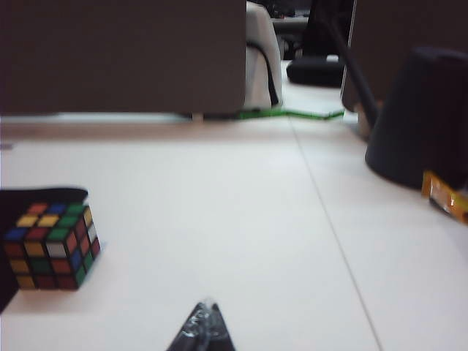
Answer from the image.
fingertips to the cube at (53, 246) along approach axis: 14.9 centimetres
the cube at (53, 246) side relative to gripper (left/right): left
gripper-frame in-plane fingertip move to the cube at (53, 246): 15.5 centimetres to the left and 12.3 centimetres down
